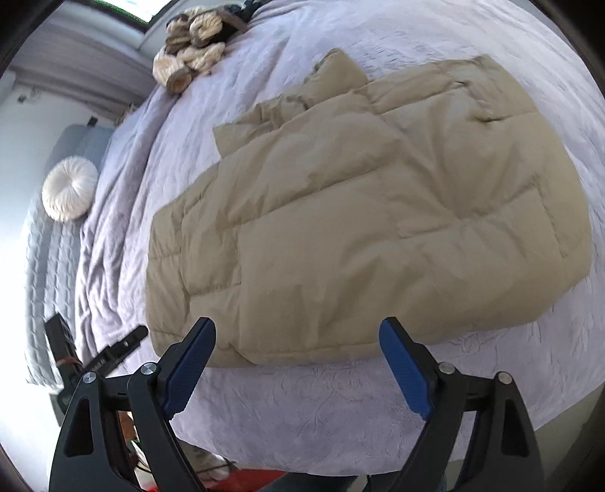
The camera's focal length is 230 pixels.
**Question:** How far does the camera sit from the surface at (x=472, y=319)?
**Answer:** 121 mm.

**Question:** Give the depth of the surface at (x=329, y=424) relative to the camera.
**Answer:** 196 mm.

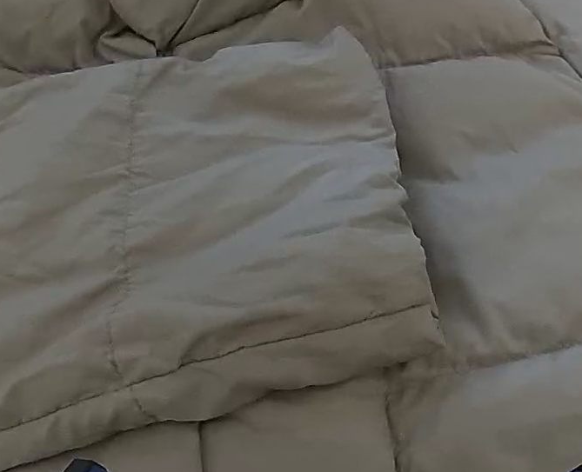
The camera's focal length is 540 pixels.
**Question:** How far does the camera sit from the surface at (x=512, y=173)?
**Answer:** 171 mm.

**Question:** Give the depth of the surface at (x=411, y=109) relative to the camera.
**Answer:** 183 mm.

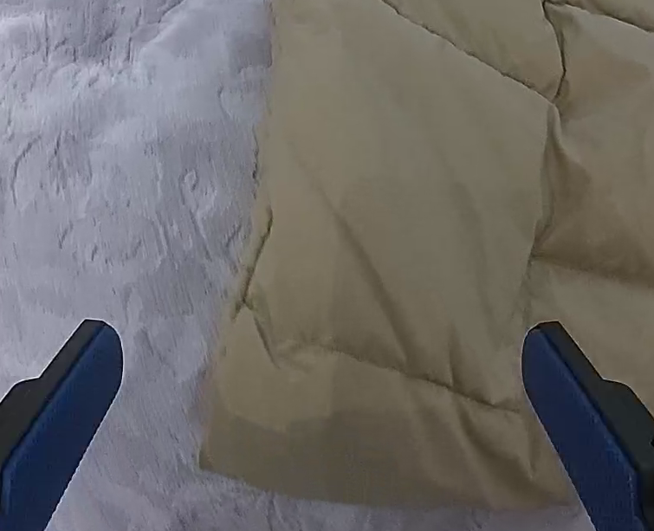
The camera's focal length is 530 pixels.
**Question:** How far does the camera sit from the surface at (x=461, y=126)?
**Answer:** 179 mm.

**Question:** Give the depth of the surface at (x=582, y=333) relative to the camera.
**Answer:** 194 mm.

